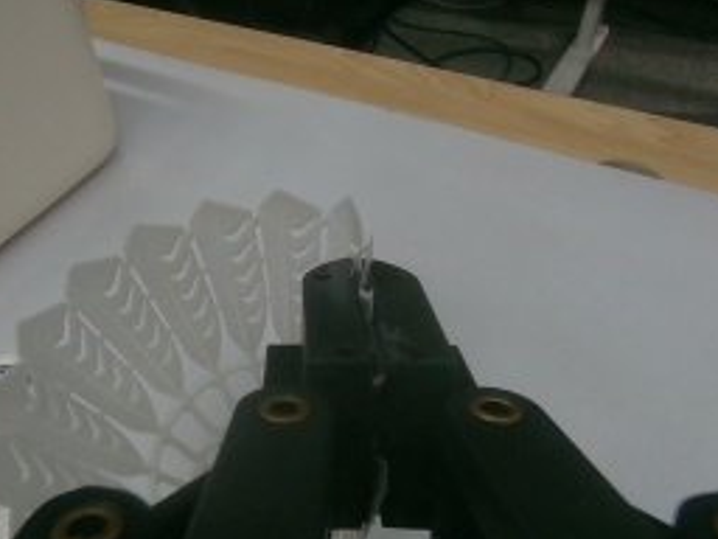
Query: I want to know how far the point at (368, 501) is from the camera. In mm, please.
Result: 81 millimetres.
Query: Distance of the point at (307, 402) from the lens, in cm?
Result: 7.3 centimetres.
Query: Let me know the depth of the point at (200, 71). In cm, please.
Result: 45.7 centimetres.
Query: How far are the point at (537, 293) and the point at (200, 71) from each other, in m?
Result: 0.301 metres.
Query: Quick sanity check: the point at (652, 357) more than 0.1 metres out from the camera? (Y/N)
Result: Y.
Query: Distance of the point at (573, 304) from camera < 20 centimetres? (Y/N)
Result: N.
